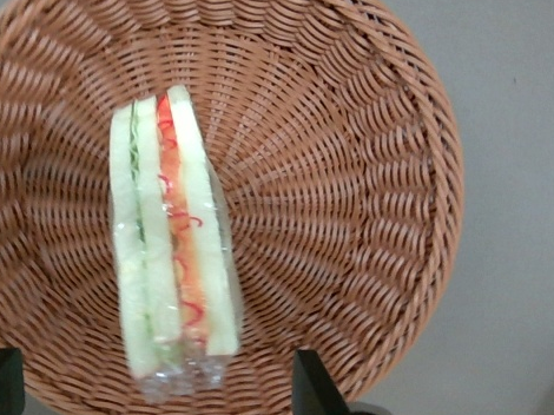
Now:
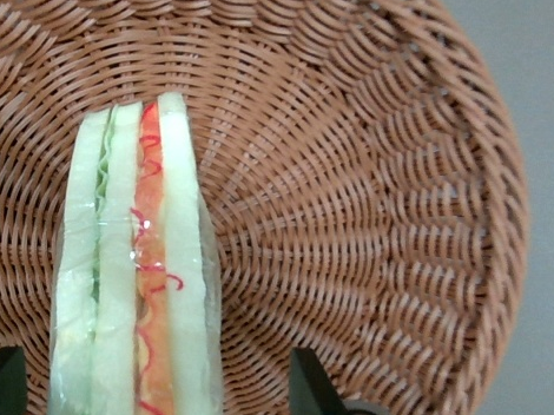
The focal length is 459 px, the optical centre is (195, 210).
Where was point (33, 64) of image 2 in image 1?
[69, 77]
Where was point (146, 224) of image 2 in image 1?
[170, 184]
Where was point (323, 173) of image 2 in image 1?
[303, 132]
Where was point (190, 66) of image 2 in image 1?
[189, 62]
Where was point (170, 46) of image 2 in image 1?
[171, 49]
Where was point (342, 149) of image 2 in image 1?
[316, 110]
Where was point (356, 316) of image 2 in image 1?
[345, 243]
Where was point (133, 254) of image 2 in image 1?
[165, 206]
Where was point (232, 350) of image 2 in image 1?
[250, 280]
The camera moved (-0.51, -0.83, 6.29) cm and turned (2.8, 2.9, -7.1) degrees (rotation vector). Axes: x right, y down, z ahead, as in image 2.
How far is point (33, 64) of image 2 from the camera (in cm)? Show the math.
Match in image 1: (69, 77)
Lens distortion: small
With the camera's turn undone = (69, 77) rotated by (-2.8, -2.9, 7.1) degrees = (62, 83)
Disparity in x = 62 − 33 = 29 px
Pixels from centre = 62 − 195 = -133 px
Depth = (focal length × move right − pixels from centre × move ahead) / disparity = (459 × (-0.51) − (-133) × 6.29) / 29 = (-234.09 − (-836.57)) / 29 = 602.48 / 29 = 20.8 cm
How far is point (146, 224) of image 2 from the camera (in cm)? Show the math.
Match in image 1: (170, 184)
Lens distortion: small
With the camera's turn undone = (170, 184) rotated by (-2.8, -2.9, 7.1) degrees = (149, 202)
Disparity in y = 202 − 224 = -22 px
Pixels from centre = 202 − 210 = -8 px
Depth = (focal length × move down − pixels from centre × move ahead) / disparity = (459 × (-0.83) − (-8) × 6.29) / (-22) = (-380.97 − (-50.32)) / (-22) = -330.65 / (-22) = 15.0 cm
